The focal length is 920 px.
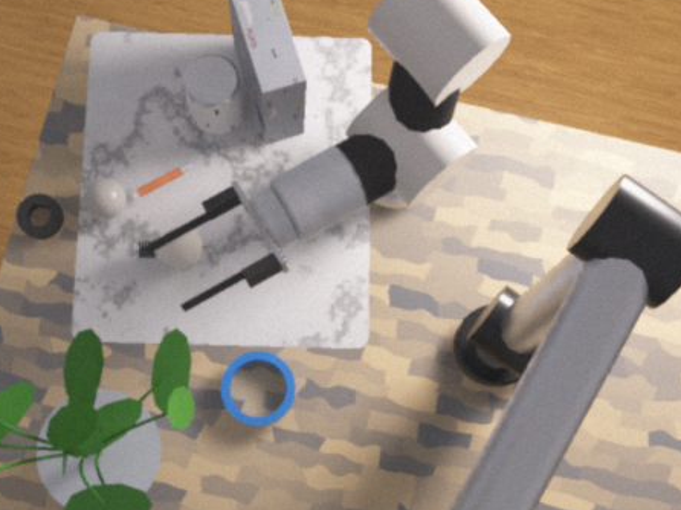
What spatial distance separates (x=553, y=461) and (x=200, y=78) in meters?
0.68

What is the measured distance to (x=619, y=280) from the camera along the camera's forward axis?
796 millimetres

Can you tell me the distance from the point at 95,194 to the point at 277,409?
1.229ft

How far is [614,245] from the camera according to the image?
2.612 feet

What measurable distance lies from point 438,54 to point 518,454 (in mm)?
356

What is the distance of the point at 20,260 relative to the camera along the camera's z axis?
1.25 meters

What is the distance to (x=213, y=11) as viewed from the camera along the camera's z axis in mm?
2226

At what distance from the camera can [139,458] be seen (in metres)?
1.07

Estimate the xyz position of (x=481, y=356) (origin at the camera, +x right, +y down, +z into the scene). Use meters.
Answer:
(0.184, 0.133, 1.205)

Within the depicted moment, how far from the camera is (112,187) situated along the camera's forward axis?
1.22m

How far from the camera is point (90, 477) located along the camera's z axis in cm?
106.2

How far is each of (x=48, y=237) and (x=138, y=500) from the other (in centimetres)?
53.7

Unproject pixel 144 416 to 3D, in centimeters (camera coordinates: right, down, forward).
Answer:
(-23.4, 19.2, 108.1)

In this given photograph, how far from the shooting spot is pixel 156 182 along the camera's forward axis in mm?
1268

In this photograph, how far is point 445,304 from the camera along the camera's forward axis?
4.157 ft

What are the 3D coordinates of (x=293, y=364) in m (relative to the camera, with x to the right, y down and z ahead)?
(-0.063, 0.148, 1.237)
